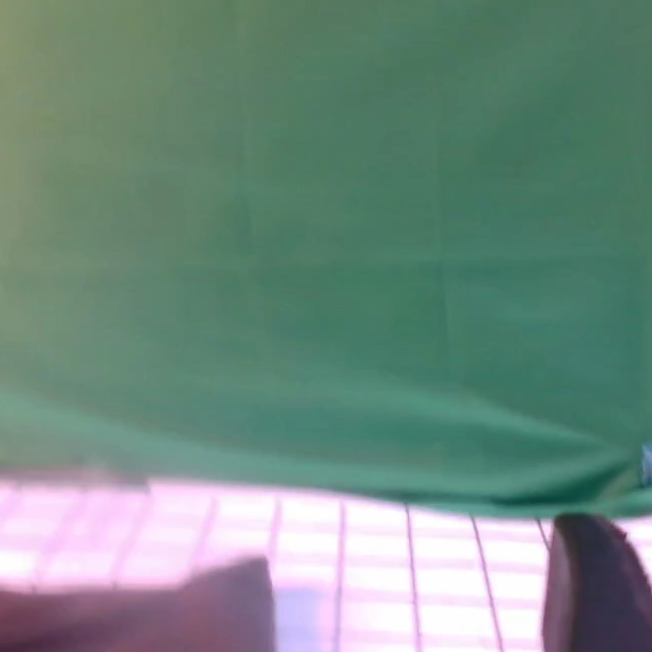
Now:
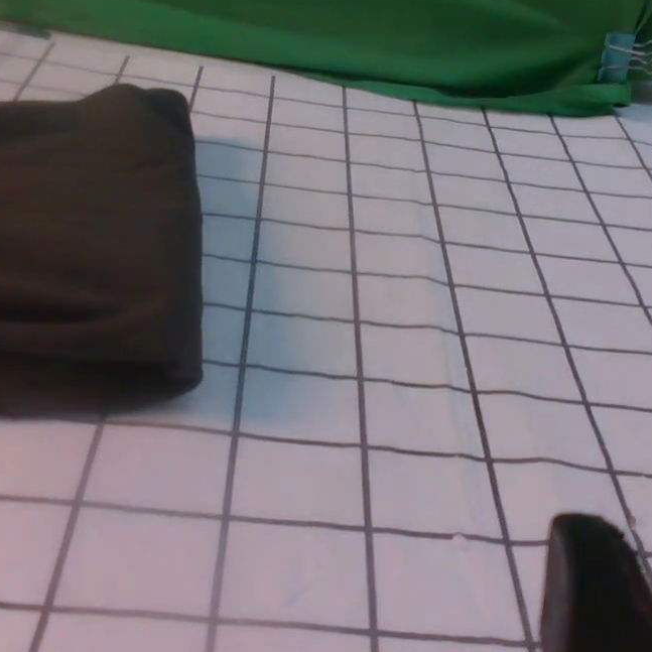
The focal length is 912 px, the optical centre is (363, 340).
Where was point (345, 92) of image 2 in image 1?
[408, 516]
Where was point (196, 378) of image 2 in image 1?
out of view
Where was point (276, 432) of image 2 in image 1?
out of view
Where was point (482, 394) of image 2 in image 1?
out of view
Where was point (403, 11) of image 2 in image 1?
[455, 441]
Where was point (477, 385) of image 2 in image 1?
out of view
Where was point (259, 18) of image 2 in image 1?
[328, 456]
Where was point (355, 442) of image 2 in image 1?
out of view
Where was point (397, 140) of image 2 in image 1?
[459, 569]
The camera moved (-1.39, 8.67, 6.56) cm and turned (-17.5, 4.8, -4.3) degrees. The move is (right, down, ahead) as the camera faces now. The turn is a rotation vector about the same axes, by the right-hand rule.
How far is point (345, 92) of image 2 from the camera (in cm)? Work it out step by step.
In image 1: (408, 516)
Lens distortion: small
With the camera's turn undone = (408, 516) rotated by (17.5, -4.8, 4.3) degrees = (328, 235)
Shift in y = 235 - 92 = 143 px
Pixels from centre = 235 - 340 = -105 px
Depth = (focal length * move down - pixels from centre * move ahead) / shift = (912 * 8.67 - (-105) * 6.56) / 143 = (7907.04 - (-688.8)) / 143 = 8595.84 / 143 = 60.1 cm
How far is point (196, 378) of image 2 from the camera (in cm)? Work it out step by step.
In image 1: out of view, so can't triangulate
Estimated depth ≈ 34.1 cm
